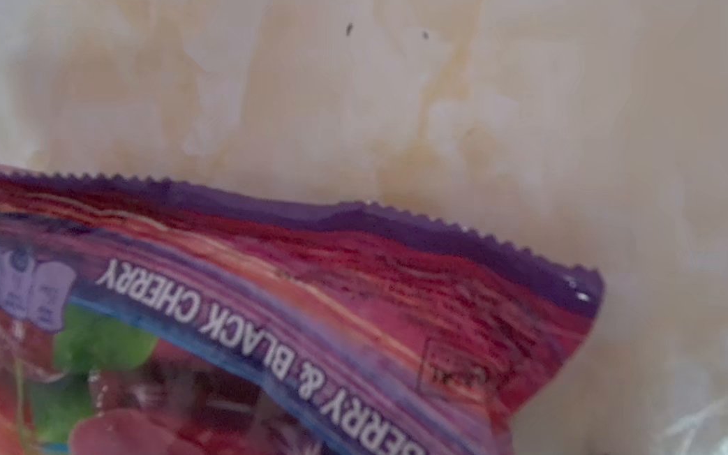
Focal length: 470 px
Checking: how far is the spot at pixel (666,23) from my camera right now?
8.3 centimeters
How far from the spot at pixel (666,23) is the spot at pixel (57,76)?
13.8 centimeters
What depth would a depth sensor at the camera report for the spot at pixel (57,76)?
12.1 centimeters
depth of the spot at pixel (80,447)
9.3 centimeters
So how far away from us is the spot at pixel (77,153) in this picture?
12.2 centimeters
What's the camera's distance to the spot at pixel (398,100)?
9.8 centimeters
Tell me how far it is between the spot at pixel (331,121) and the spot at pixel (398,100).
1.5 centimeters
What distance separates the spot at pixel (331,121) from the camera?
10.3 centimeters
